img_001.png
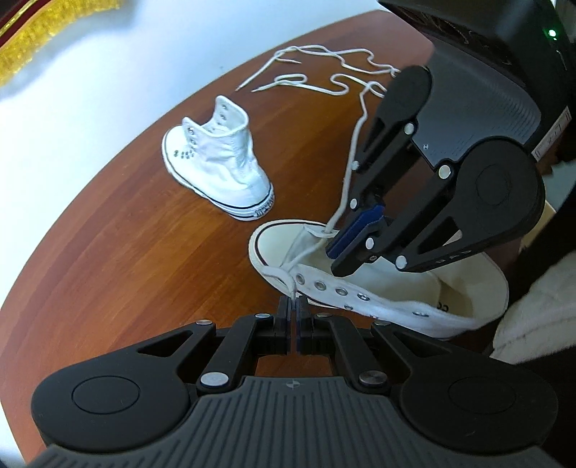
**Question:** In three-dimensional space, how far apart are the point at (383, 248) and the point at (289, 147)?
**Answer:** About 29.9cm.

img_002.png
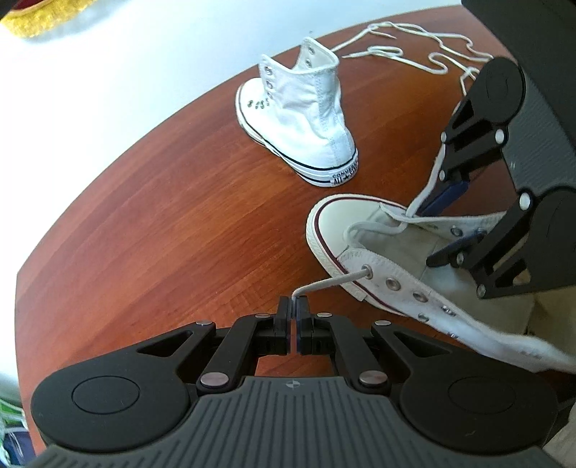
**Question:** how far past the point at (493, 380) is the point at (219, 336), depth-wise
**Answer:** About 4.4cm.

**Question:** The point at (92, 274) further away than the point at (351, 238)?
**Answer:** Yes.

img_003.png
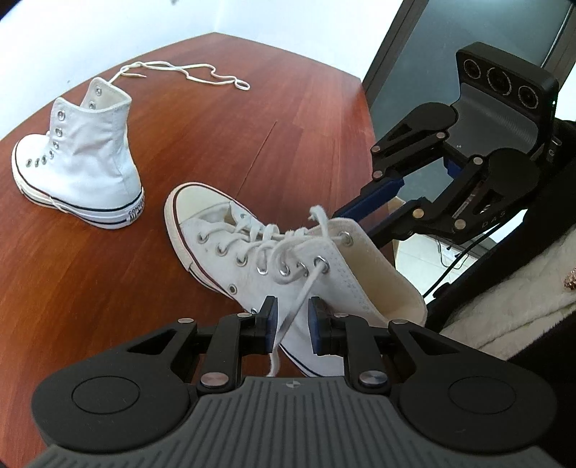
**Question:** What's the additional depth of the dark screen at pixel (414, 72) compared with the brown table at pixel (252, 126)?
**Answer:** About 59.4cm.

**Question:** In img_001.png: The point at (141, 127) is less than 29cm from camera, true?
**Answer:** No.

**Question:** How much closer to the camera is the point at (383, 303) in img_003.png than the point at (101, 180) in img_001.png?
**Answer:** 28.2cm.

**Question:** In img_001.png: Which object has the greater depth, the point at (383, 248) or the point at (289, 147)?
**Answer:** The point at (289, 147).

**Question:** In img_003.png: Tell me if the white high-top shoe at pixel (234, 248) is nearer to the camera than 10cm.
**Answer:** No.

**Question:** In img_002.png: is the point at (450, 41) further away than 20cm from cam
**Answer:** Yes.

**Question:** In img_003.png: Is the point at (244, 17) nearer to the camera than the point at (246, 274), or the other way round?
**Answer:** The point at (246, 274).

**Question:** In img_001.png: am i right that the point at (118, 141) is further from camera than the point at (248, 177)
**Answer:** Yes.

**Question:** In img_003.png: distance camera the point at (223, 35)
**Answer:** About 87.7cm.

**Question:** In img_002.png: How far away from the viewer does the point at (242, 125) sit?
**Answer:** About 34.3cm.

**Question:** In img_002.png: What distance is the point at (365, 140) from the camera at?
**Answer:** About 29.9cm.

